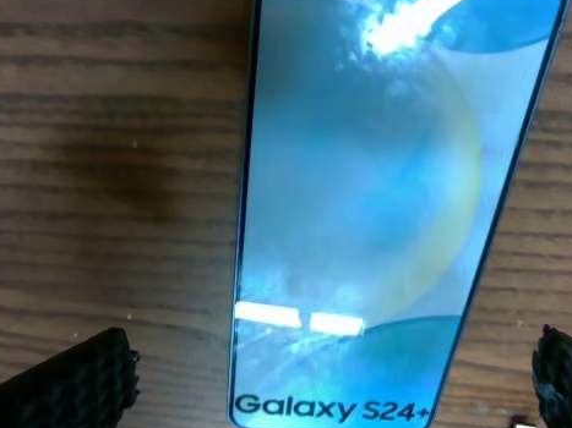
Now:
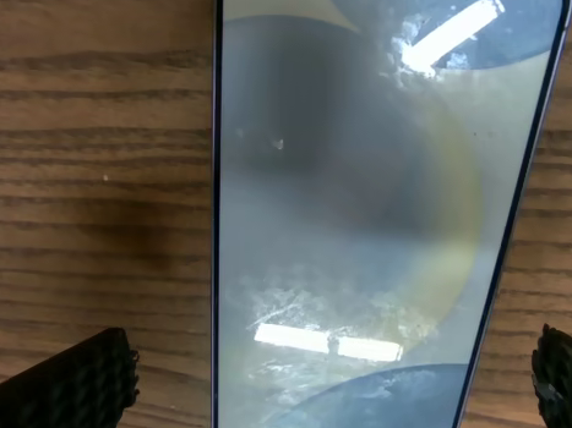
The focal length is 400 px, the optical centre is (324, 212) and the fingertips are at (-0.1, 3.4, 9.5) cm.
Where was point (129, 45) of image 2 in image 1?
[163, 17]
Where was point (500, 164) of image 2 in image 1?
[499, 138]
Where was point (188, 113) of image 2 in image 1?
[218, 84]
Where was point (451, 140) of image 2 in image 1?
[458, 116]
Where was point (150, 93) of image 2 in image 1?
[182, 64]
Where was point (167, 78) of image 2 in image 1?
[200, 50]
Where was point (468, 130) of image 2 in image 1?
[474, 106]
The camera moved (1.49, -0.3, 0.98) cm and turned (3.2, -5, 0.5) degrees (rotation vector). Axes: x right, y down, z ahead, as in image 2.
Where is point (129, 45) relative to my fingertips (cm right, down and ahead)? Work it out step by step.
Match in image 1: (163, 17)
Lens distortion: small
Without the rotation = (163, 17) rotated by (-3.2, 5, -0.5) degrees = (204, 50)
Parallax in x = 204 - 129 = 75 px
Pixels from centre = 204 - 324 = -120 px
Depth = (focal length * move right - pixels from centre * move ahead) / parallax = (400 * 1.49 - (-120) * 0.98) / 75 = (596 - (-117.6)) / 75 = 713.6 / 75 = 9.5 cm
Right of the camera = (x - centre x) * depth / focal length = (129 - 324) * 9.5 / 400 = -4.6 cm
Down from the camera = (y - centre y) * depth / focal length = (45 - 212) * 9.5 / 400 = -4.0 cm
Offset = (right, down, depth) - fingertips = (-4.6, -4.0, 9.5) - (-0.1, 3.4, 9.5) = (-4.5, -7.4, 0.0) cm
Would the fingertips close on that exact spot? no
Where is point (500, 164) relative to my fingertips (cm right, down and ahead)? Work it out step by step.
Match in image 1: (499, 138)
Lens distortion: small
Without the rotation = (499, 138) rotated by (-3.2, 5, -0.5) degrees = (540, 156)
Parallax in x = 540 - 500 = 40 px
Pixels from centre = 540 - 324 = 216 px
Depth = (focal length * move right - pixels from centre * move ahead) / parallax = (400 * 1.49 - 216 * 0.98) / 40 = (596 - 211.68) / 40 = 384.32 / 40 = 9.6 cm
Right of the camera = (x - centre x) * depth / focal length = (500 - 324) * 9.6 / 400 = 4.2 cm
Down from the camera = (y - centre y) * depth / focal length = (164 - 212) * 9.6 / 400 = -1.2 cm
Offset = (right, down, depth) - fingertips = (4.2, -1.2, 9.6) - (-0.1, 3.4, 9.5) = (4.3, -4.6, 0.1) cm
Would the fingertips close on that exact spot? no
